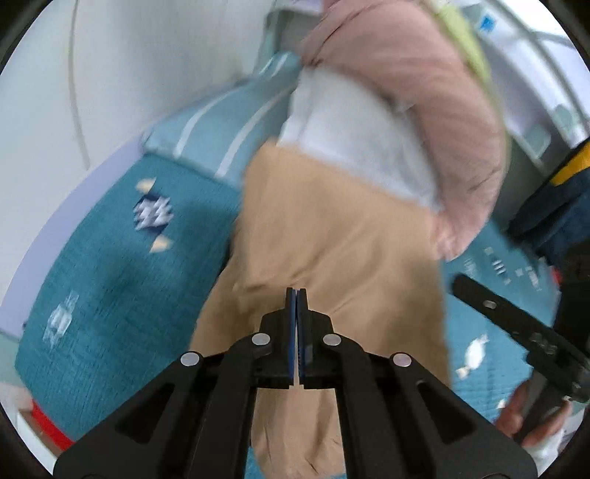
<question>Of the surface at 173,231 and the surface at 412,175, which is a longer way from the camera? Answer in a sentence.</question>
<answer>The surface at 412,175 is more distant.</answer>
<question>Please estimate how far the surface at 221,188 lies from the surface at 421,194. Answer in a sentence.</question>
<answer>It comes to 39.1 cm.</answer>
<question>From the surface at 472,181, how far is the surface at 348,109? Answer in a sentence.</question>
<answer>The distance is about 28.1 cm.</answer>
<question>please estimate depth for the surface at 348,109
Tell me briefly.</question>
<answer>Roughly 35.5 cm from the viewpoint.</answer>
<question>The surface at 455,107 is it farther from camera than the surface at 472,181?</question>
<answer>Nope.</answer>
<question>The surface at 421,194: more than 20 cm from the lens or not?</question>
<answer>Yep.</answer>
